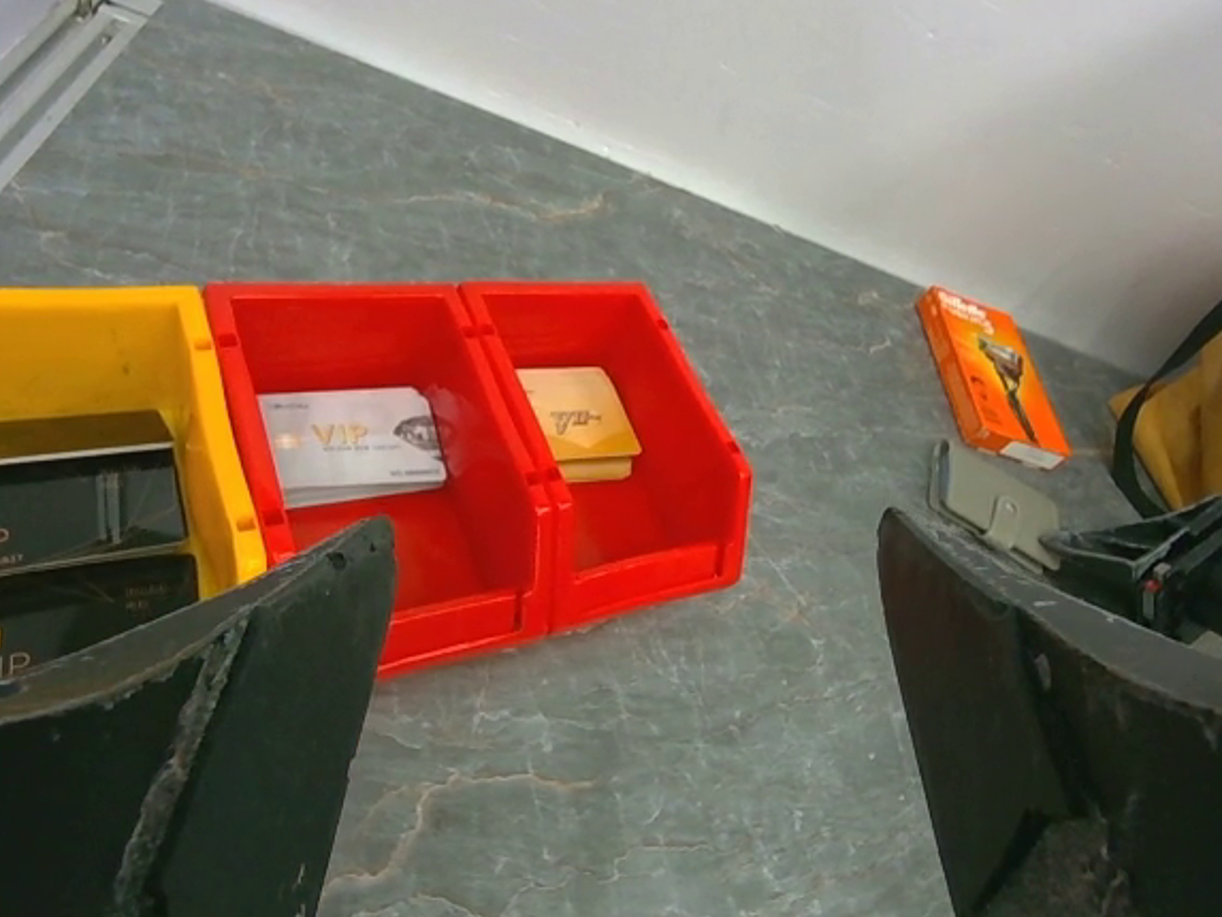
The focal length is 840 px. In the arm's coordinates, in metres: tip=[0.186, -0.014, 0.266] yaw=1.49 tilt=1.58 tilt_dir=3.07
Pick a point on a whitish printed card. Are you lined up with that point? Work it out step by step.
Whitish printed card: pixel (346, 446)
Spot straight below the gripper: (362, 874)
Gap right in the picture ≈ -0.051 m
Gap up in the picture ≈ 0.183 m
Picture right, in the arm's axes = (cos(yaw), sin(yaw)) = (cos(1.49), sin(1.49)) = (0.081, 0.997)
Picture up, in the arm's axes = (-sin(yaw), cos(yaw)) = (-0.997, 0.081)
Move = gap right × picture right + gap up × picture up = -0.051 × (0.081, 0.997) + 0.183 × (-0.997, 0.081) = (-0.187, -0.036) m
New position = tip + move = (0.186, -0.014) + (-0.187, -0.036) = (-0.001, -0.050) m
Distance to move = √((-0.187)² + (-0.036)²) = 0.190 m
Lined up (within 0.02 m)? 0.190 ≥ 0.02, so no
